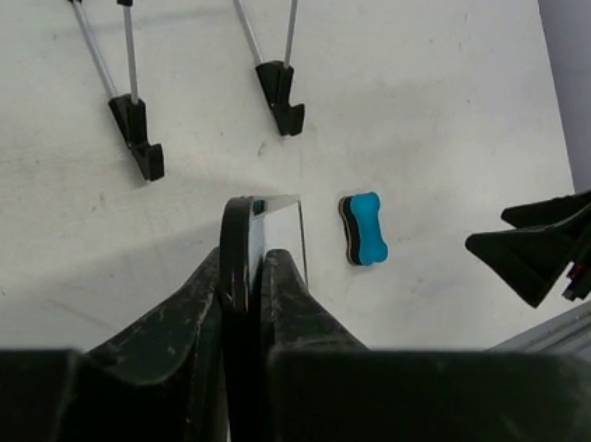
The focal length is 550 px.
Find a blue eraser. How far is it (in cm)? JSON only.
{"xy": [360, 210], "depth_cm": 54.8}
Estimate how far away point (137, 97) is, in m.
0.42
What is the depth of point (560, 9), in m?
0.80
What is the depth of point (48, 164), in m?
0.42
